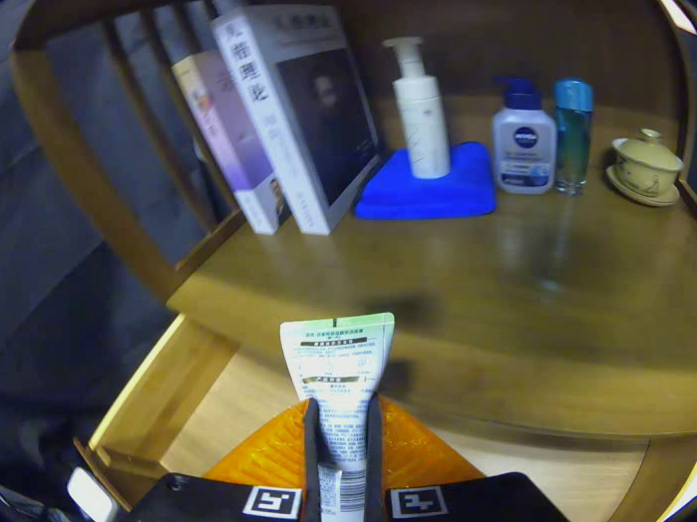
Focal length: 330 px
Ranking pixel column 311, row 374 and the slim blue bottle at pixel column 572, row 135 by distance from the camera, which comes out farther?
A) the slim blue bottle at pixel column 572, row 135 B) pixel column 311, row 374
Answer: A
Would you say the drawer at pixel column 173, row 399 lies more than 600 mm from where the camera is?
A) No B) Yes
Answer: A
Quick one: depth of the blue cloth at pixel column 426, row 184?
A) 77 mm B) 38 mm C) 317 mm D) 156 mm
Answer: C
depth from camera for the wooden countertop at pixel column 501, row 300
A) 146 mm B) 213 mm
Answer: B
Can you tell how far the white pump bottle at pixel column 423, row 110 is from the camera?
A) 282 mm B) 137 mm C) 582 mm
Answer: A
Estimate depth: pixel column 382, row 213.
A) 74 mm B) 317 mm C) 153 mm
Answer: B
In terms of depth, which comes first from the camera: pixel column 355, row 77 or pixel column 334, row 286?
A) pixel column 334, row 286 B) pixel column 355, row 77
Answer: A
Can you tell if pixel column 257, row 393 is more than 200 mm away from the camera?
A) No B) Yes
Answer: B
